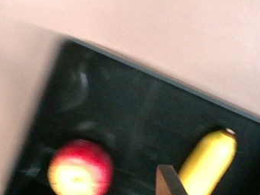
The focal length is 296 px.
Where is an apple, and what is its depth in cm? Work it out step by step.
Position in the image: (80, 170)
Opposite edges: (51, 159), (110, 184)
Size in the image = √((110 − 51)² + (184 − 159)²) = 64 px
Real size ≈ 8.0 cm
Distance from the camera = focal length × real size / size in the image = 296 × 8.0 / 64 = 37.0 cm
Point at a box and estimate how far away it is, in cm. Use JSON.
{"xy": [147, 111], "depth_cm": 39.3}
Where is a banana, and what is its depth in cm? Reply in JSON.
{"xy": [208, 163], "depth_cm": 35.2}
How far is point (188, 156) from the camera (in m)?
0.394
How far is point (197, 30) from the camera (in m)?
0.368
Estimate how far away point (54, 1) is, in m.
0.391
